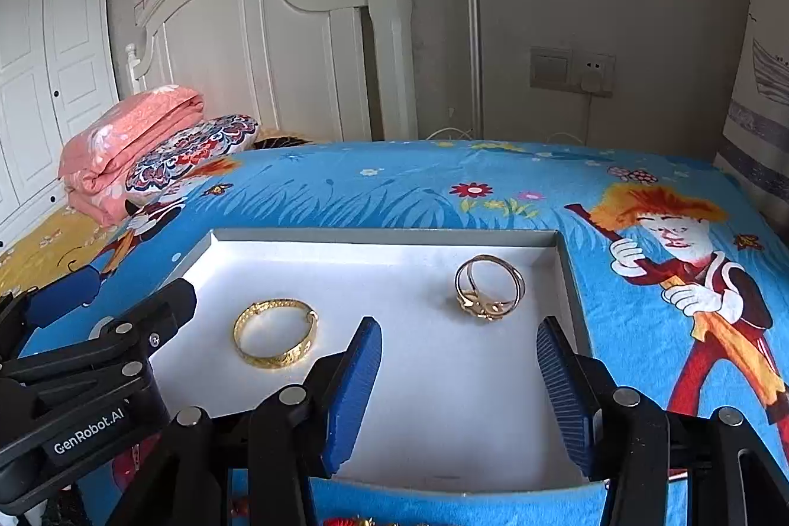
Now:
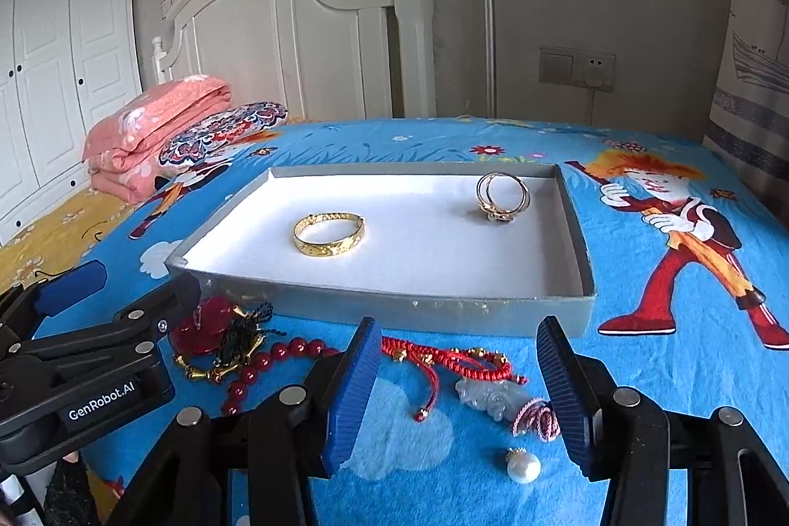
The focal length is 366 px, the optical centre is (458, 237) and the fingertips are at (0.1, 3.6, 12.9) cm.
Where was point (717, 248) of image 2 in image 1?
[747, 333]
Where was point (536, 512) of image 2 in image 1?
out of view
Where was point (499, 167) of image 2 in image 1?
[485, 234]
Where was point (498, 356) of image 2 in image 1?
out of view
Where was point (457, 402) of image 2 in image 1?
out of view
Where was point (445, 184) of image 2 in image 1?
[417, 255]
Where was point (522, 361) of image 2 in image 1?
out of view
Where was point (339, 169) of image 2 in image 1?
[289, 234]
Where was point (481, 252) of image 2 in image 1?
[463, 369]
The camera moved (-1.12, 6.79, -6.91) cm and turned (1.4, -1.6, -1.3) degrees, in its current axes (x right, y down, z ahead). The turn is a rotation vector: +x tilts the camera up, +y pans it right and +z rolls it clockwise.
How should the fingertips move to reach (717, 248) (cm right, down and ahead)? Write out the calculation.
Same point in image 1: (747, 333)
Lens distortion: too large to triangulate
Depth by eye ≈ 25.7 cm
Right of the camera ≈ 22.3 cm
Down from the camera ≈ 1.0 cm
Offset = (right, down, depth) - fingertips = (22.3, 1.0, 25.7) - (0.1, 3.6, 12.9) = (22.2, -2.6, 12.8) cm
Would the fingertips close on that exact spot? no
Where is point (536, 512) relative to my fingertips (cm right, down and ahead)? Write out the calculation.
Same point in image 1: out of view, so can't triangulate
Depth by eye ≈ 11.5 cm
Right of the camera ≈ 3.2 cm
Down from the camera ≈ 11.2 cm
Offset = (right, down, depth) - fingertips = (3.2, 11.2, 11.5) - (0.1, 3.6, 12.9) = (3.1, 7.6, -1.4) cm
Would the fingertips close on that exact spot? no
